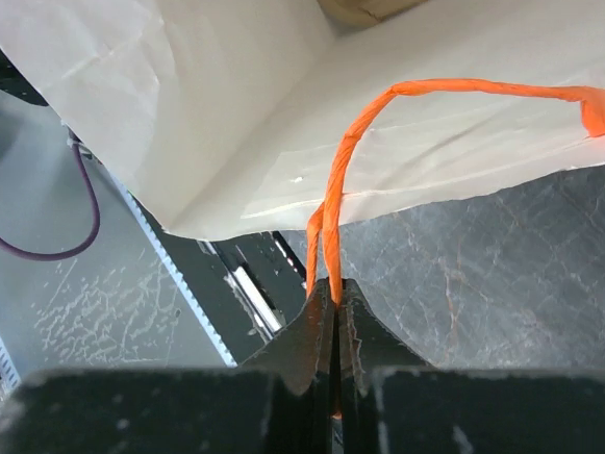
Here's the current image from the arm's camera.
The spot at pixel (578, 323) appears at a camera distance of 276 mm.
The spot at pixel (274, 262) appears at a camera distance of 406 mm.
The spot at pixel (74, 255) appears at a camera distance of 554 mm.
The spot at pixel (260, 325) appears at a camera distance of 415 mm.
